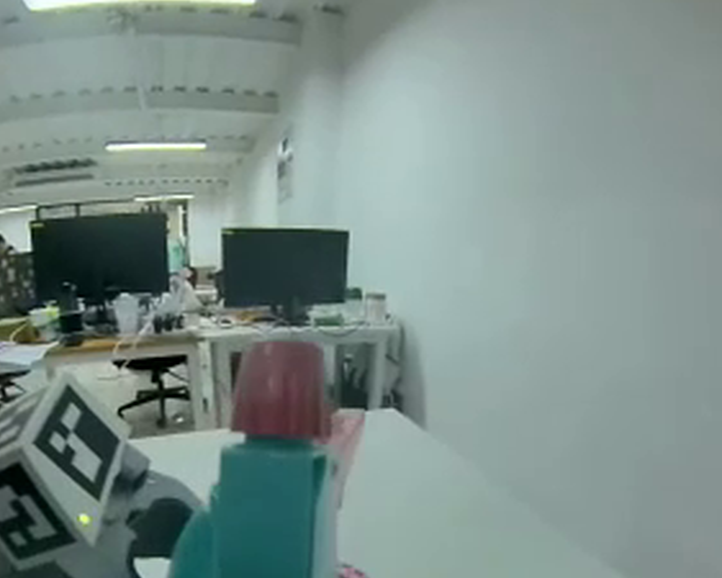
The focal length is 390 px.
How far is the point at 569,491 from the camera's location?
105.4 cm

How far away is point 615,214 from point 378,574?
1102mm

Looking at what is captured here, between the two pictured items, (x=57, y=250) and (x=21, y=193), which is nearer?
(x=57, y=250)

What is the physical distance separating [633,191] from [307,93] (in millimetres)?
2308

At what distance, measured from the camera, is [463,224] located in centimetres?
160.4

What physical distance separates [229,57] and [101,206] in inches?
114.64

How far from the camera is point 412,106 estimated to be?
6.316 feet

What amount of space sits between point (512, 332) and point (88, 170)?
218.33 inches

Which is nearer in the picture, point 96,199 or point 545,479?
point 545,479

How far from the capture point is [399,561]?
0.34 meters

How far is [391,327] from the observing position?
182.2 centimetres

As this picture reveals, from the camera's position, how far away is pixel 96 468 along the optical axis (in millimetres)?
168

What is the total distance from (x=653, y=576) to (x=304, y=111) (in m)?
3.08

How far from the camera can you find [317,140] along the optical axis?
2.73 m

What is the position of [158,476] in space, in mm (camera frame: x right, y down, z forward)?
(-156, 136, 247)

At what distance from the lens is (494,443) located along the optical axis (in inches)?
53.78

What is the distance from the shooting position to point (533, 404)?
123.3 cm

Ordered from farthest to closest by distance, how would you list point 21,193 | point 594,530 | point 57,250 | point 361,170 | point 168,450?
1. point 21,193
2. point 361,170
3. point 57,250
4. point 594,530
5. point 168,450

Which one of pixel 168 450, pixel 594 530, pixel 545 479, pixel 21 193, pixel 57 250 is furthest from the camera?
pixel 21 193

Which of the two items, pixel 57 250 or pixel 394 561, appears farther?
pixel 57 250

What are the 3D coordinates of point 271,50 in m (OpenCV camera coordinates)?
(-0.718, -2.086, 3.247)

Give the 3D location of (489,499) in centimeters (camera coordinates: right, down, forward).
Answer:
(18.1, 27.5, 46.1)

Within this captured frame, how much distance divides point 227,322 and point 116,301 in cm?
48.1
